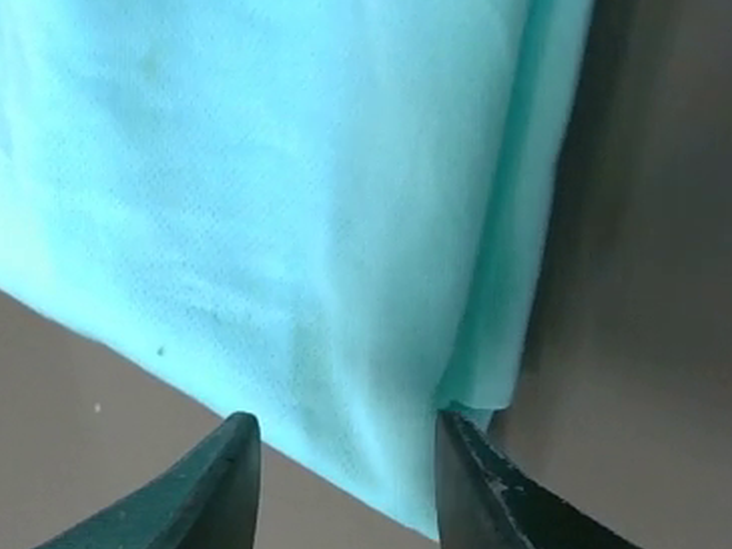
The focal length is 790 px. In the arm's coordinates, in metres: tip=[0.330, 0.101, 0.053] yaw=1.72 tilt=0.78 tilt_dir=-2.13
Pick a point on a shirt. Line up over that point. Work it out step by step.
Shirt: pixel (225, 135)
Where the gripper would land: (381, 403)
Offset right in the image ≈ -0.040 m
Offset up in the image ≈ 0.050 m
Image right, in the arm's axes = (cos(yaw), sin(yaw)) = (cos(1.72), sin(1.72)) = (-0.149, 0.989)
Image up, in the arm's axes = (-sin(yaw), cos(yaw)) = (-0.989, -0.149)
Move = offset right × image right + offset up × image up = -0.040 × (-0.149, 0.989) + 0.050 × (-0.989, -0.149) = (-0.043, -0.047) m
Target = tip + move = (0.330, 0.101) + (-0.043, -0.047) = (0.287, 0.054) m
Distance to move = √((-0.043)² + (-0.047)²) = 0.064 m
Lined up before moving (within 0.02 m)? 0.064 ≥ 0.02, so no
